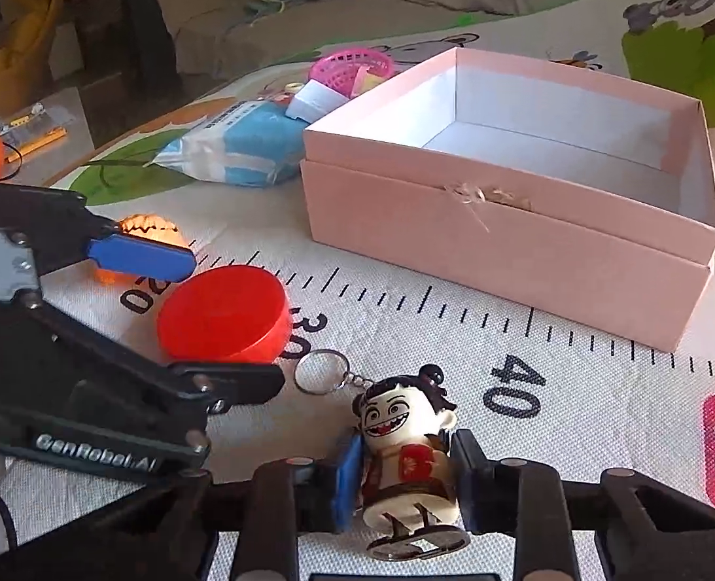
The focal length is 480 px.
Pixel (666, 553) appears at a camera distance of 5.1 cm.
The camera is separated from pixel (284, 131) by 31.2 cm.
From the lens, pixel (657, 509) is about 6.8 cm away.
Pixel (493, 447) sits 17.0 cm from the camera.
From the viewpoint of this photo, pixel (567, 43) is 57.9 cm away.
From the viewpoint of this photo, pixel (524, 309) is 22.1 cm away.
